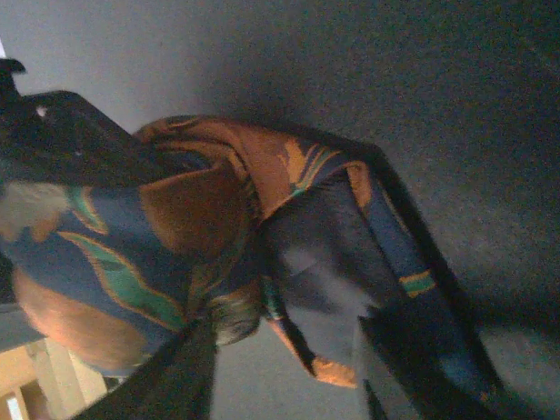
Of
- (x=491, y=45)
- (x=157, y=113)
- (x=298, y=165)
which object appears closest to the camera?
(x=491, y=45)

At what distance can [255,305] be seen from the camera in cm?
11.3

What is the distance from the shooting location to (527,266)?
2.47 inches

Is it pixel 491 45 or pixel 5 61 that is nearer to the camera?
pixel 491 45

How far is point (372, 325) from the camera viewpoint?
0.086 metres

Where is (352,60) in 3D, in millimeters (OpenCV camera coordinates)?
(16, -32, 77)

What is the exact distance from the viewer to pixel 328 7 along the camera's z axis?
77 mm

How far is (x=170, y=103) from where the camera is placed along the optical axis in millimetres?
152

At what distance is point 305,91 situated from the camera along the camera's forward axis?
9.0 cm

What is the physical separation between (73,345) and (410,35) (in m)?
0.108

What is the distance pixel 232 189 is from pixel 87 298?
0.048m

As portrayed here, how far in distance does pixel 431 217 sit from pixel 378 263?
0.059 ft

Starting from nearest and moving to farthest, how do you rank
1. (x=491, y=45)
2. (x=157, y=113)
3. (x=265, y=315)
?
(x=491, y=45) → (x=265, y=315) → (x=157, y=113)

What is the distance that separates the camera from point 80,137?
0.441 feet

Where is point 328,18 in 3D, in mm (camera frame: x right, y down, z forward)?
(11, -42, 78)

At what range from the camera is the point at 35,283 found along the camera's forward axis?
93mm

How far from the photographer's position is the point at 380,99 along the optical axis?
75mm

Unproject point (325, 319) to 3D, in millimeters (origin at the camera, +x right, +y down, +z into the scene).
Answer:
(14, 33, 107)

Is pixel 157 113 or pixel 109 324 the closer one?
pixel 109 324

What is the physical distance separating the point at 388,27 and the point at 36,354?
3896 millimetres

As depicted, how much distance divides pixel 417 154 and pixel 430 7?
0.085 ft

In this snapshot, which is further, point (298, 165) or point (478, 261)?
point (298, 165)

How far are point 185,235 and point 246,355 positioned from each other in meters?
0.110
